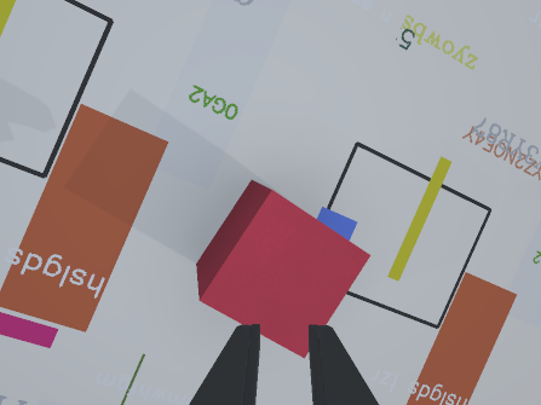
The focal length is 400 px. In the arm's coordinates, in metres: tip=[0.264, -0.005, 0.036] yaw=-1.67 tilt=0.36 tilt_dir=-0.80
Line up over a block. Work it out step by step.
Block: pixel (277, 268)
Where the gripper would land: (265, 296)
Offset right in the image ≈ 0.004 m
Offset up in the image ≈ 0.008 m
Image right, in the arm's axes = (cos(yaw), sin(yaw)) = (cos(-1.67), sin(-1.67)) = (-0.099, -0.995)
Image up, in the arm's axes = (-sin(yaw), cos(yaw)) = (0.995, -0.099)
Move = offset right * image right + offset up * image up = 0.004 * (-0.099, -0.995) + 0.008 * (0.995, -0.099) = (0.008, -0.005) m
Goal = tip + move = (0.264, -0.005) + (0.008, -0.005) = (0.272, -0.010) m
Distance to move = sqrt(0.008^2 + (-0.005)^2) = 0.009 m
Lined up before the move (within 0.02 m)? 0.009 < 0.02, so yes
